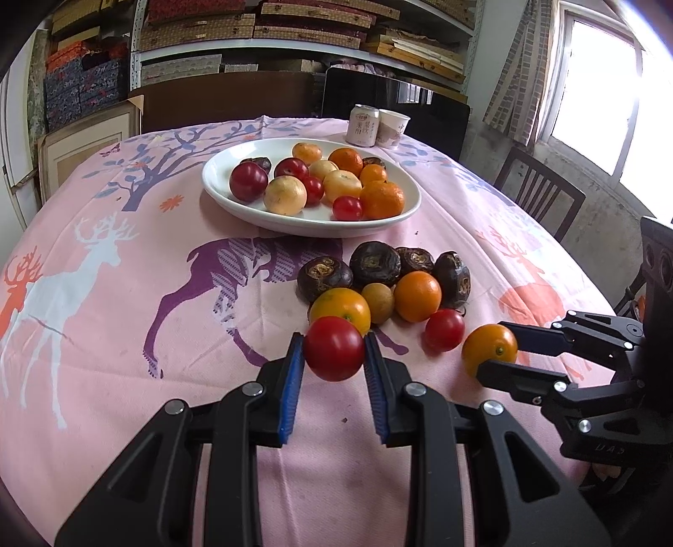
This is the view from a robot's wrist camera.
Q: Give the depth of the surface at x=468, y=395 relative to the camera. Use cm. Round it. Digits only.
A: 14
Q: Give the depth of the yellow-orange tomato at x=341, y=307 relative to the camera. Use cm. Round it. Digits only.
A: 14
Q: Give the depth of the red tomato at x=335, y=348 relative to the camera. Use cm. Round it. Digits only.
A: 11
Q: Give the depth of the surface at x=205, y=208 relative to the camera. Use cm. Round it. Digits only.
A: 25
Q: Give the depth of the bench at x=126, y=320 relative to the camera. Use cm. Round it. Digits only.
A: 14
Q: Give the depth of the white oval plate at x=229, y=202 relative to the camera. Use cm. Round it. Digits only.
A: 20
